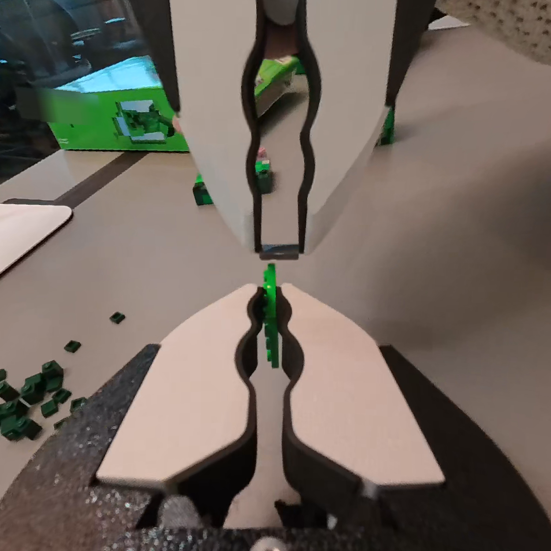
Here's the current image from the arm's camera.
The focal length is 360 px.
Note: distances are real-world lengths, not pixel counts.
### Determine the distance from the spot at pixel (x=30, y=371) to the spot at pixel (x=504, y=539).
0.264 meters

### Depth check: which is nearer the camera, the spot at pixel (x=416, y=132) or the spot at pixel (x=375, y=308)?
the spot at pixel (x=375, y=308)

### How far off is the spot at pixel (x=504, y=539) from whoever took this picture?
0.052 meters

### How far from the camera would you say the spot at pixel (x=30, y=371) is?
0.225 meters

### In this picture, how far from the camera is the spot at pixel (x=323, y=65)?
0.117 meters

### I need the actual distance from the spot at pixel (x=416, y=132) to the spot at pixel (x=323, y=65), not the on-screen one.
0.344 meters

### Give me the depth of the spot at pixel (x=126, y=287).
0.281 meters

